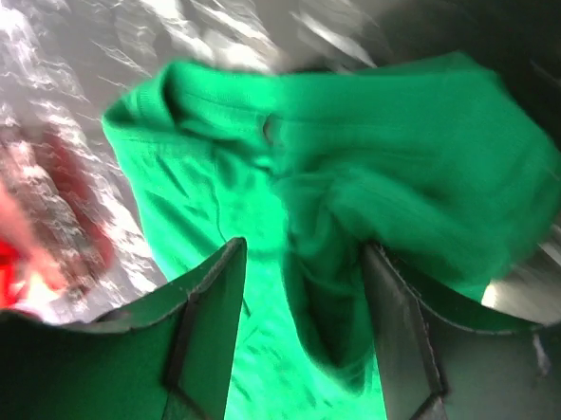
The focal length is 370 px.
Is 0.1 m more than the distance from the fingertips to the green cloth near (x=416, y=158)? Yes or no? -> Yes.
